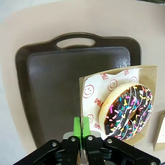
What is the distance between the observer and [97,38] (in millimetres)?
249

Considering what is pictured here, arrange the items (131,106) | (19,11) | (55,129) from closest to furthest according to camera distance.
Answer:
(131,106) → (19,11) → (55,129)

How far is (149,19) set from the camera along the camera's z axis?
25.7cm

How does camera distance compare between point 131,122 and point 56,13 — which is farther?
point 56,13

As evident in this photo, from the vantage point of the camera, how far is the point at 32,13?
0.257 metres

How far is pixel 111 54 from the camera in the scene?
279 millimetres

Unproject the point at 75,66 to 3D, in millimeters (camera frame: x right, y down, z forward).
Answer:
(-17, -38, 286)

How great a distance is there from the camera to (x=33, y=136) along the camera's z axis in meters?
0.309

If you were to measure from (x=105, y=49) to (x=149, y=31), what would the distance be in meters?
0.128

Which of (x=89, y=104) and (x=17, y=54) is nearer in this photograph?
(x=89, y=104)

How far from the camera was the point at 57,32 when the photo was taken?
0.269m

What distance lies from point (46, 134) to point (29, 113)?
84 millimetres

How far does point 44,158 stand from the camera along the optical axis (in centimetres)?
7.8

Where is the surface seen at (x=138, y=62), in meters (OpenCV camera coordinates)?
(0.127, -0.045, 0.259)

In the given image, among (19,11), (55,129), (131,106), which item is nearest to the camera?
(131,106)

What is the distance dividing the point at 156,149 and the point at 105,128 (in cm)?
34.1

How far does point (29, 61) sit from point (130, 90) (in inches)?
9.50

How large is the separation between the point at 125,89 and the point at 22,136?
35.0 cm

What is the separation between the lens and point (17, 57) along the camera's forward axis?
25.7cm

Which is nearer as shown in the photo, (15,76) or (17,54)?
(17,54)

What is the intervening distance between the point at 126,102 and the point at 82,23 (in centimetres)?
20.7

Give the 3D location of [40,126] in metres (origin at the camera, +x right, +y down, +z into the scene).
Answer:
(-0.118, 0.124, 0.325)

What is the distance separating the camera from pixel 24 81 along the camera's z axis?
285 mm
